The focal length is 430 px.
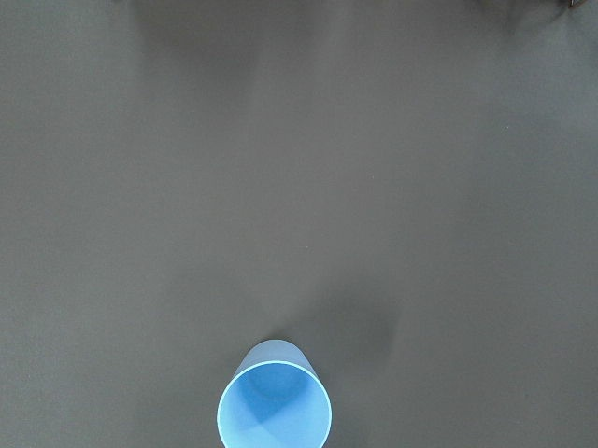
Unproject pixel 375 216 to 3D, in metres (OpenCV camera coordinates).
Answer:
(0.064, -0.009, 0.369)

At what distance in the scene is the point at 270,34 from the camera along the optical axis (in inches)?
14.09

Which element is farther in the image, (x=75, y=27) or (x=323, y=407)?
(x=75, y=27)

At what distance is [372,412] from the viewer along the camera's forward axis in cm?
37.7

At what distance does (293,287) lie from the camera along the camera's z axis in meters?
0.368

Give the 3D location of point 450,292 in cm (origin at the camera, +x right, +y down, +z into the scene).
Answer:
(13.1, 5.7, 37.6)

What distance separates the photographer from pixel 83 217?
1.166 ft

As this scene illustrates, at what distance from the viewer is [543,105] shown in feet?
1.227

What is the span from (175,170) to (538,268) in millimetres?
323

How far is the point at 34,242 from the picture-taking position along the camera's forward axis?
354mm

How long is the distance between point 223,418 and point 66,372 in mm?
155

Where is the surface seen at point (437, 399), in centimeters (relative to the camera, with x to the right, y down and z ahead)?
(12.1, 15.2, 38.0)

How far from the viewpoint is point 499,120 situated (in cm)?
37.2

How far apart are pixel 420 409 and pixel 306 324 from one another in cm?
12.6

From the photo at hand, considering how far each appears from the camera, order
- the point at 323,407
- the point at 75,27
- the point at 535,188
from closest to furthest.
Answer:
the point at 323,407 → the point at 75,27 → the point at 535,188

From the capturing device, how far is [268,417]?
347mm

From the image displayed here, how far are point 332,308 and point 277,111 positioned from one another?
0.172 metres

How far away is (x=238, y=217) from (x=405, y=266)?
148 mm

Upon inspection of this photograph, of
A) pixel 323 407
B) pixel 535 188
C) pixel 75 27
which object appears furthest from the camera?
pixel 535 188

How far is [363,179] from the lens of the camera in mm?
368

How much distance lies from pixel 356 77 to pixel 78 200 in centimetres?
25.1

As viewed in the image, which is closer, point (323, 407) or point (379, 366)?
point (323, 407)
